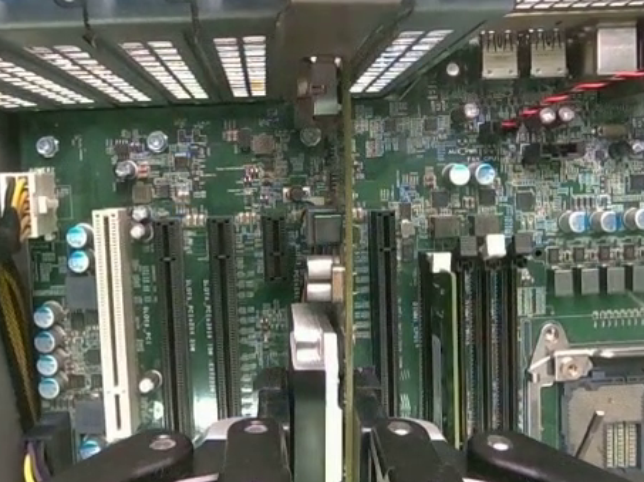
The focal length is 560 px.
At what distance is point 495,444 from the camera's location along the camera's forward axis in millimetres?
107

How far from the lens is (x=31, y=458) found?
189mm

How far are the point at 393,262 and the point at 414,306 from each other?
2.1 cm

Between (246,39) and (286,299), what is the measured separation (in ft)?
0.394

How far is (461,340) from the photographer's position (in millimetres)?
226

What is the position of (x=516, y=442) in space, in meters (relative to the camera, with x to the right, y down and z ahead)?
(0.036, 0.037, 0.107)

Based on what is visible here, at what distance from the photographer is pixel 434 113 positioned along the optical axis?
218mm

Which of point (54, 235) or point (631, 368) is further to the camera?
point (631, 368)

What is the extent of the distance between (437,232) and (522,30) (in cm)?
7.9

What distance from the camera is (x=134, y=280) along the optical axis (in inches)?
8.32

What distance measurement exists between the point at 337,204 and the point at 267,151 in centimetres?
3.4

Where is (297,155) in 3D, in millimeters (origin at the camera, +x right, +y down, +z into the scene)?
(-9, -33, 215)

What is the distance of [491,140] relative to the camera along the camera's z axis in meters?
0.221

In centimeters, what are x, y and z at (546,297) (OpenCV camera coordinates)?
(8.9, 2.2, 22.9)

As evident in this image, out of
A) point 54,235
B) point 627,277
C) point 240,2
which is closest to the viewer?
point 240,2

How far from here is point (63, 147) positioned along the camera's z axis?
0.676 ft

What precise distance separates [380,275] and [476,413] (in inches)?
2.70

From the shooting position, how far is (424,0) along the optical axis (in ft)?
0.348

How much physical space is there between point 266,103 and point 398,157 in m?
0.055

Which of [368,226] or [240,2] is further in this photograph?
[368,226]

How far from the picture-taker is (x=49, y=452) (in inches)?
7.74

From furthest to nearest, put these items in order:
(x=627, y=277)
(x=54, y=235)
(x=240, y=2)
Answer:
(x=627, y=277)
(x=54, y=235)
(x=240, y=2)
